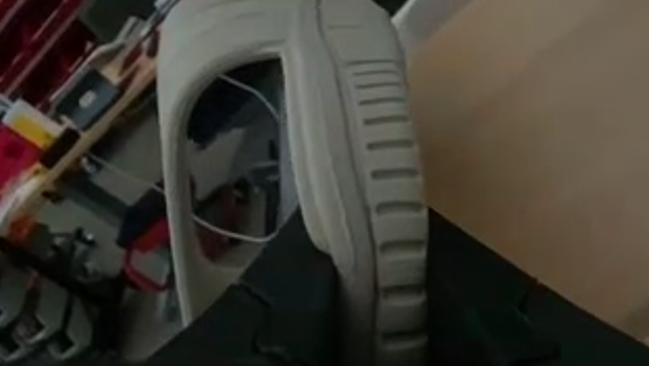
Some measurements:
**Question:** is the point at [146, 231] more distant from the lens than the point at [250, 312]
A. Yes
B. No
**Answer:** A.

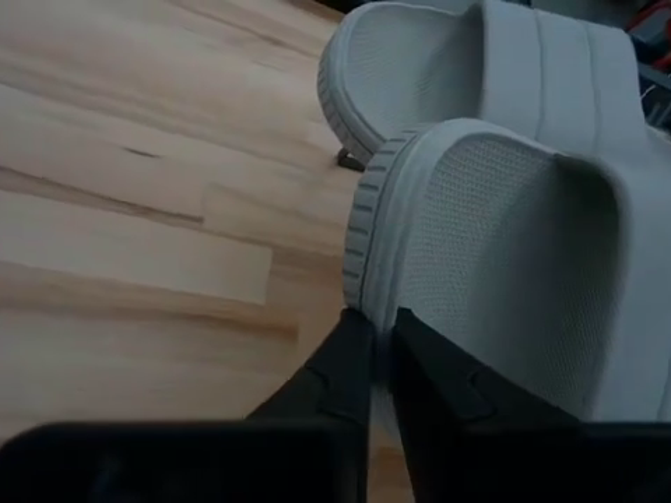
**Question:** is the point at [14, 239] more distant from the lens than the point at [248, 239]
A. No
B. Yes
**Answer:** A.

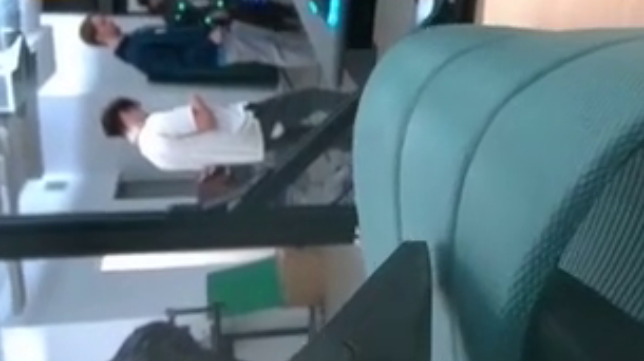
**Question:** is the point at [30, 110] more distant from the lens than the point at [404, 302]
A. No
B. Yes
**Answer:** B.

